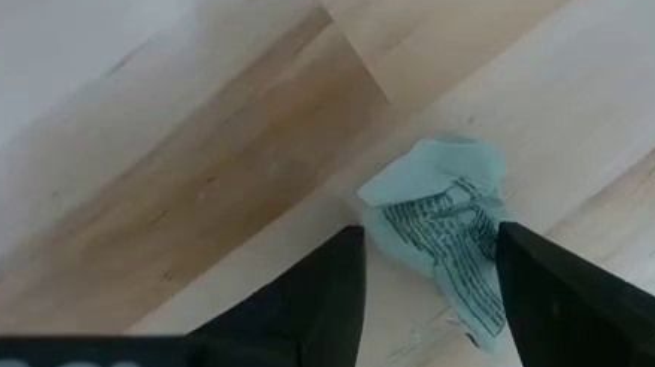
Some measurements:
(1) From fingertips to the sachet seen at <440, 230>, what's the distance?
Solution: 0.7 centimetres.
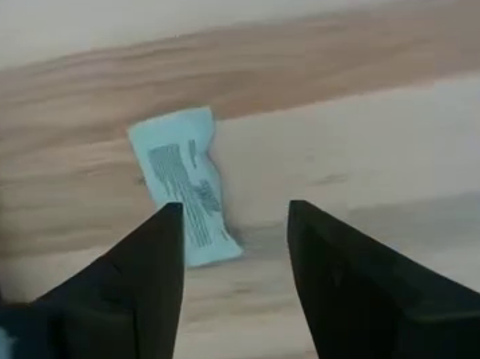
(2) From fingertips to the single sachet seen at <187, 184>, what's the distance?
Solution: 6.5 centimetres.
